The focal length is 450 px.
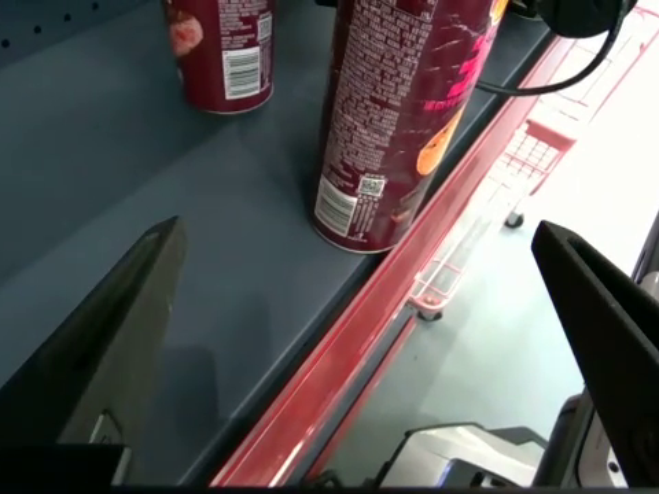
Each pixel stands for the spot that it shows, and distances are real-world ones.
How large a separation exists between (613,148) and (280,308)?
189.4 centimetres

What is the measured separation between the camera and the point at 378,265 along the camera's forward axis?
0.890ft

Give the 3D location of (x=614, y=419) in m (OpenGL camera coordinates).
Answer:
(0.058, -0.035, -0.090)

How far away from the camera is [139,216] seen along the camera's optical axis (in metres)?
0.263

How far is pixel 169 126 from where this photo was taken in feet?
1.011

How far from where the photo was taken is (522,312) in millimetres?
1368

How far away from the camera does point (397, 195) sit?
23.2 cm

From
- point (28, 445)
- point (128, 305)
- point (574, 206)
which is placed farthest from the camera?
point (574, 206)

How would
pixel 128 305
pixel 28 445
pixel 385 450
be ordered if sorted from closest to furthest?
1. pixel 28 445
2. pixel 128 305
3. pixel 385 450

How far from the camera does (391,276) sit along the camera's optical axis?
273 mm

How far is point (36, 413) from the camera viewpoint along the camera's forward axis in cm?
6.7

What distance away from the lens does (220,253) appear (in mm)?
255

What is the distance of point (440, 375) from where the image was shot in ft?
3.950

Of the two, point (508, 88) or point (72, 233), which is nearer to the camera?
point (72, 233)

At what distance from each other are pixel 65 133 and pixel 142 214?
8.9cm

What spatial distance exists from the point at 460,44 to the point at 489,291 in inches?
51.64

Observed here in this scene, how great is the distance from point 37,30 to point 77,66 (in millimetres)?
36

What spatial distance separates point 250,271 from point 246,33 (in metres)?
0.146

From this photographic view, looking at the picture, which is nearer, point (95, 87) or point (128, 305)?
point (128, 305)

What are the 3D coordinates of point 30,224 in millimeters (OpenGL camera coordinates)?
(-169, 13, -251)

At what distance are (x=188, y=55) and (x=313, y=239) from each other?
143mm

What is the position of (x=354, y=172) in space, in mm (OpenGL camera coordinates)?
(12, 37, -223)

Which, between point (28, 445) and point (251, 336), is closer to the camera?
point (28, 445)
